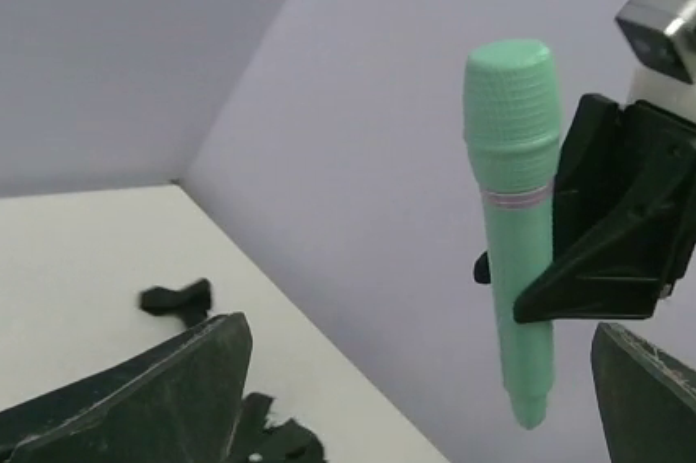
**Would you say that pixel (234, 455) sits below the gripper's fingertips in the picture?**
Yes.

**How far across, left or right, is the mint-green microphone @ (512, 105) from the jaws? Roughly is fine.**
3 cm to the right.

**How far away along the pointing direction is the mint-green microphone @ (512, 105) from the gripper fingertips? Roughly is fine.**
14 cm.

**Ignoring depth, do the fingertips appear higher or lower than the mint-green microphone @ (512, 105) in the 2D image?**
Lower.

